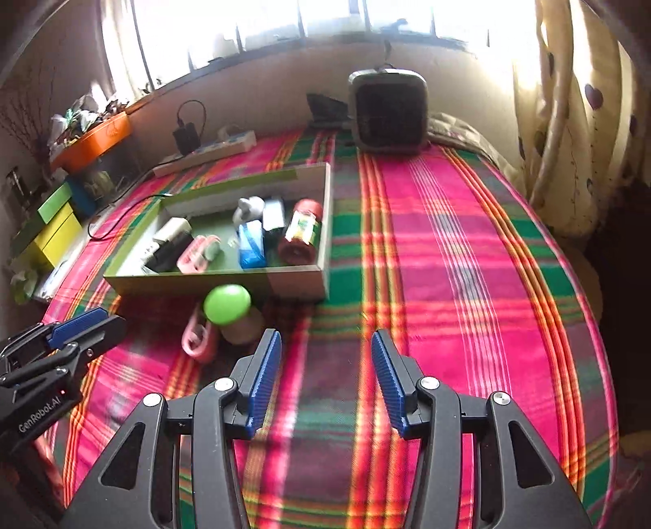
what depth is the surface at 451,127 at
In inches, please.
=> approximately 14.1 in
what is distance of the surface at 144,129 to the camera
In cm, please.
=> approximately 47.9 cm
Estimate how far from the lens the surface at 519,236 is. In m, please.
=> approximately 0.200 m
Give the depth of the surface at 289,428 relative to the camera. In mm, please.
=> approximately 125 mm
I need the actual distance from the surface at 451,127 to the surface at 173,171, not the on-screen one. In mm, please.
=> approximately 587 mm
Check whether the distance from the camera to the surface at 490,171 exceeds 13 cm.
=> yep
